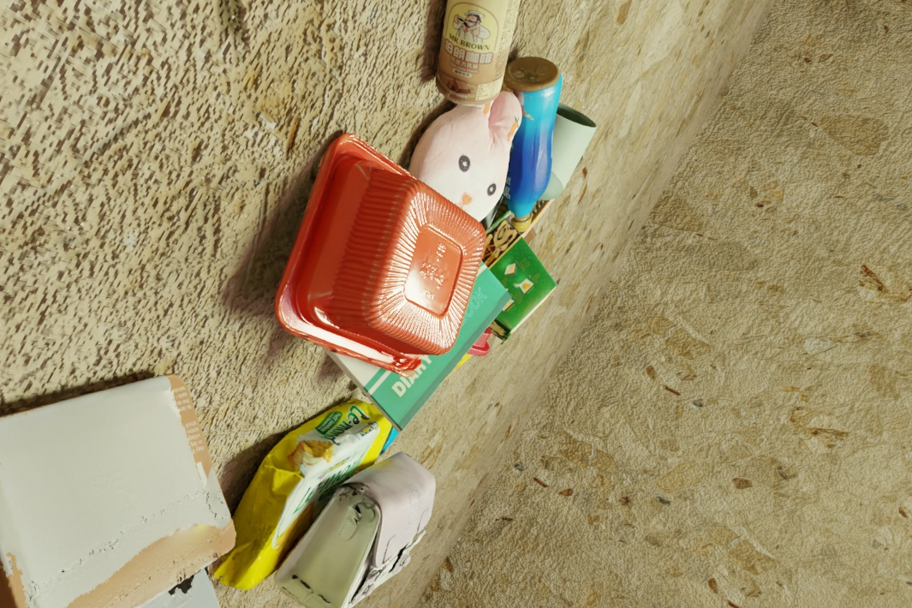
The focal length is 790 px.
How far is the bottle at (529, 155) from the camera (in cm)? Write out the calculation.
Opposite edges: (526, 56), (526, 229)
Physical span ≈ 19.6 cm
Apparent span = 229 - 56 = 173 px
Distance from the camera = focal length × physical span / apparent span = 790 × 19.6 / 173 = 89.5 cm
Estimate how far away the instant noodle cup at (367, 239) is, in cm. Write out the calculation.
Opposite edges: (390, 159), (326, 348)
Physical span ≈ 16.2 cm
Apparent span = √((390 - 326)² + (348 - 159)²) = 200 px
Distance from the camera = focal length × physical span / apparent span = 790 × 16.2 / 200 = 64.0 cm
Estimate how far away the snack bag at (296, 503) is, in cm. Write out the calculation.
Opposite edges: (371, 403), (213, 577)
Physical span ≈ 25.7 cm
Apparent span = √((371 - 213)² + (577 - 403)²) = 235 px
Distance from the camera = focal length × physical span / apparent span = 790 × 25.7 / 235 = 86.4 cm
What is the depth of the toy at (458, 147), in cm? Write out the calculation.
Opposite edges: (513, 93), (442, 196)
Physical span ≈ 12.1 cm
Apparent span = √((513 - 442)² + (196 - 93)²) = 125 px
Distance from the camera = focal length × physical span / apparent span = 790 × 12.1 / 125 = 76.5 cm
